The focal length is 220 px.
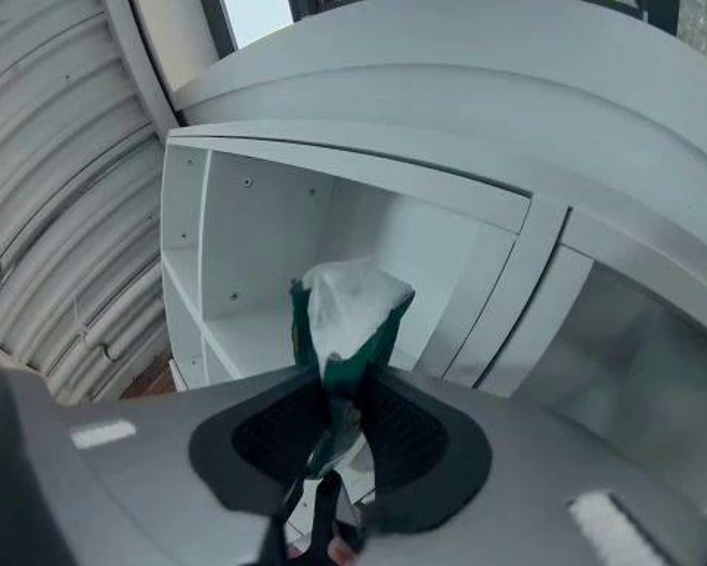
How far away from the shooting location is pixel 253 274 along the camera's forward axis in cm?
34.8

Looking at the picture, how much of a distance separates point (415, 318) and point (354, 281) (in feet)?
0.915

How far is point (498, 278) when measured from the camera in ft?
0.278

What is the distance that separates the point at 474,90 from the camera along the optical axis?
187mm

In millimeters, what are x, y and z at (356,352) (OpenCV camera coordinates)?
(1, 31, 99)

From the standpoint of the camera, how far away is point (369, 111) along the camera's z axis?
290 mm

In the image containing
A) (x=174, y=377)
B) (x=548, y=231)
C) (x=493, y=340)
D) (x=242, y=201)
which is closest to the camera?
(x=548, y=231)

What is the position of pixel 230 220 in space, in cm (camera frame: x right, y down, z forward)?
(-16.9, -8.2, 27.2)

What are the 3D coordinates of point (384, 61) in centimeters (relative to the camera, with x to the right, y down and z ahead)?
(4.5, -29.3, 21.1)

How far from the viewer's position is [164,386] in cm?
101.4

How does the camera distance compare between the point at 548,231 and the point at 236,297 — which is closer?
the point at 548,231

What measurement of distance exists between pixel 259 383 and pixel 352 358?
4.1 cm

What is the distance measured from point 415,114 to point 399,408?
339 millimetres

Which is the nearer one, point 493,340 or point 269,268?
point 493,340

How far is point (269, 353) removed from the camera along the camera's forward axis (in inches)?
11.87

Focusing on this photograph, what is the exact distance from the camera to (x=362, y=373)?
103mm

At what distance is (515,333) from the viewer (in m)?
0.085

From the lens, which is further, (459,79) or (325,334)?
(459,79)

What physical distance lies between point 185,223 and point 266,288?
307 mm

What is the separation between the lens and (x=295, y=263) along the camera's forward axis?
0.418 meters

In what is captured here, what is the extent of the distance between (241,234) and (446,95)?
33.9 centimetres

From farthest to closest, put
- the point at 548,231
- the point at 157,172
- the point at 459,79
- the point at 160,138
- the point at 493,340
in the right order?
the point at 157,172, the point at 160,138, the point at 459,79, the point at 493,340, the point at 548,231

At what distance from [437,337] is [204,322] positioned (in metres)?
0.344
